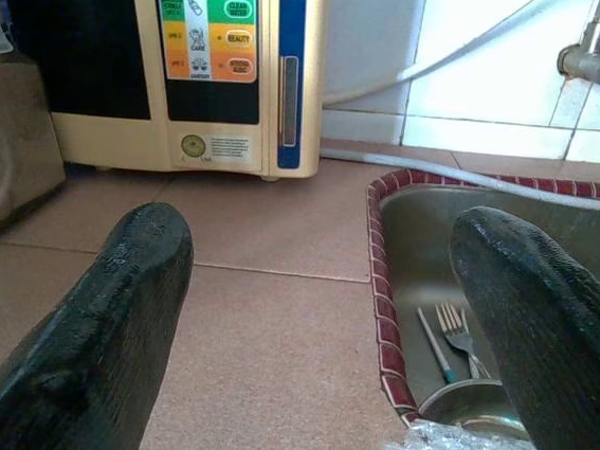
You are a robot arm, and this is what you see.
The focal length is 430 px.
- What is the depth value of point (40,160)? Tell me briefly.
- Point (40,160) sits about 31.5 cm away.
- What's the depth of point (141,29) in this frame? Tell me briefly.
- Roughly 29.7 cm from the viewpoint.
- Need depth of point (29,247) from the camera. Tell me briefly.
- Maybe 28.8 cm.
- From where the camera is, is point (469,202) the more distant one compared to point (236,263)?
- Yes.
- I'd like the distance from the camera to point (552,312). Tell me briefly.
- Estimated at 6.8 cm.
